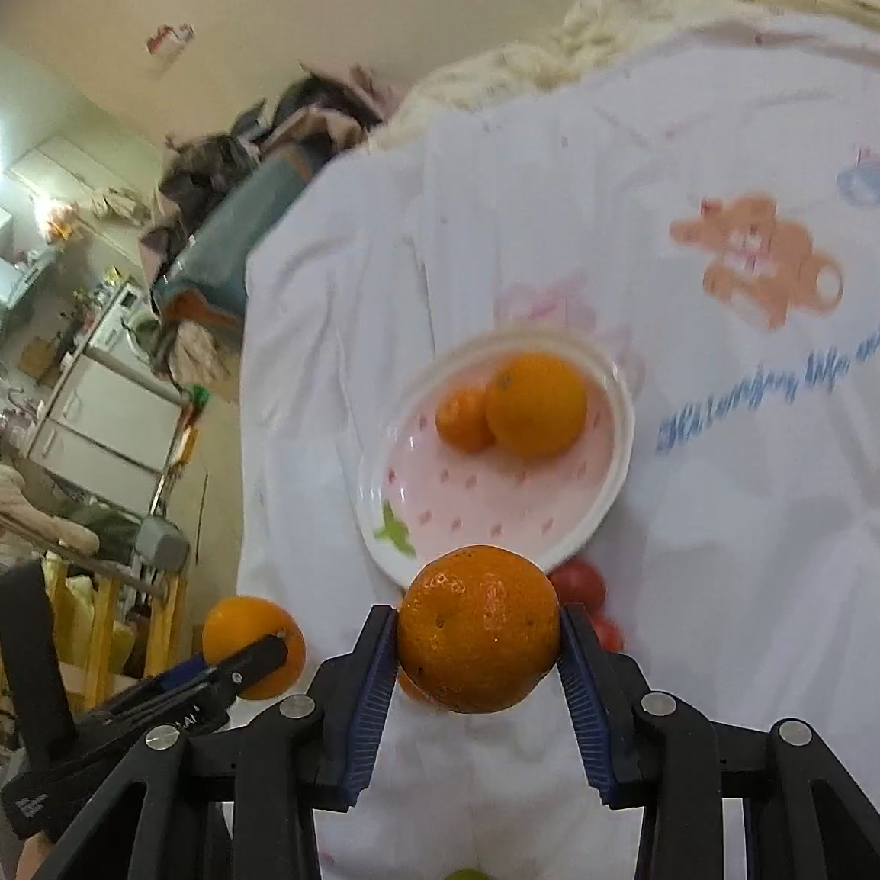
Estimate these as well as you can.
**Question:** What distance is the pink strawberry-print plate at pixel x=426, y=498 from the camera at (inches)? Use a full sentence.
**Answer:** The pink strawberry-print plate at pixel x=426, y=498 is at a depth of 13.2 in.

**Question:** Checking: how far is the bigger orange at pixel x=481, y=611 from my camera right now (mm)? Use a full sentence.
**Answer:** In this image, the depth of the bigger orange at pixel x=481, y=611 is roughly 102 mm.

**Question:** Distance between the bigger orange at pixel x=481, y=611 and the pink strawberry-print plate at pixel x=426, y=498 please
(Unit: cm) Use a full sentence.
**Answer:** Going straight from the bigger orange at pixel x=481, y=611 to the pink strawberry-print plate at pixel x=426, y=498 covers 23.7 cm.

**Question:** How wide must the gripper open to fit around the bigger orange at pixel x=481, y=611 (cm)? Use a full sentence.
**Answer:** The breadth of the bigger orange at pixel x=481, y=611 is about 3.9 cm.

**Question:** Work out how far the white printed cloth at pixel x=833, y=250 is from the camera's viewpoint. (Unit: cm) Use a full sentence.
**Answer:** The z-distance from the camera to the white printed cloth at pixel x=833, y=250 is 21.3 cm.

